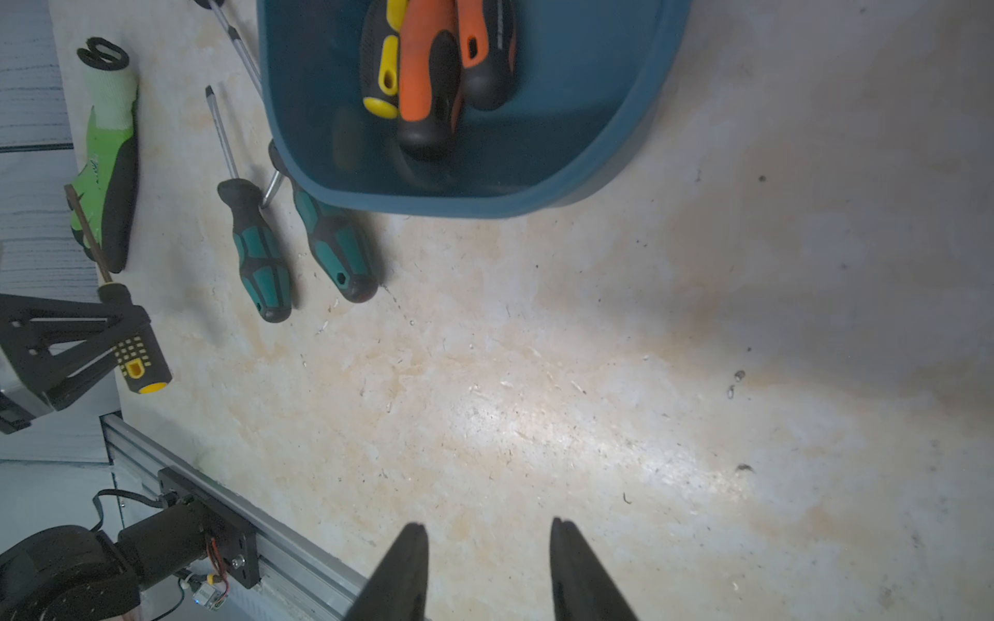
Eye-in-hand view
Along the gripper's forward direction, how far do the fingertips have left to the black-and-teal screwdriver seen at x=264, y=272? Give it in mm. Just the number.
171

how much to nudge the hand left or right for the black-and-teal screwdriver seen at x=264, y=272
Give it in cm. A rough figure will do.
16 to the left

